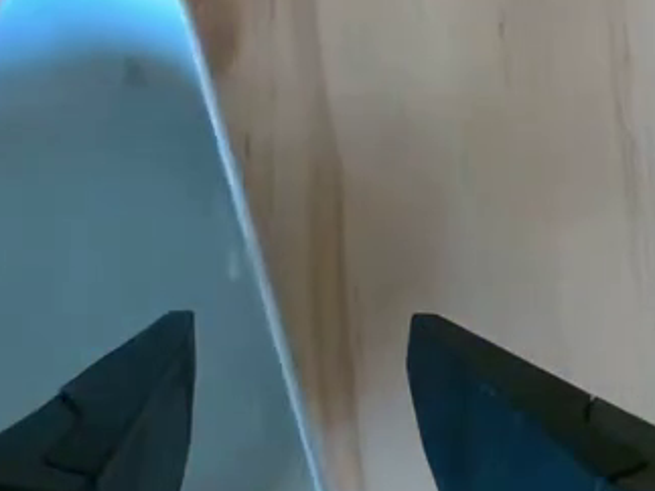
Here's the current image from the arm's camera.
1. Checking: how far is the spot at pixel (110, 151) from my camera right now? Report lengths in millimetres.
185 millimetres
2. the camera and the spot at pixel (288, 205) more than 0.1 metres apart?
Yes
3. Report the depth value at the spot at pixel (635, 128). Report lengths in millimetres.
190 millimetres
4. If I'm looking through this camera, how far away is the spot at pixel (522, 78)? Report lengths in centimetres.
19.0 centimetres
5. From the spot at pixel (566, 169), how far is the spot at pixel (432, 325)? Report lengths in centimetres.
10.5 centimetres
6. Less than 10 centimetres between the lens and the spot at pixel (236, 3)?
No
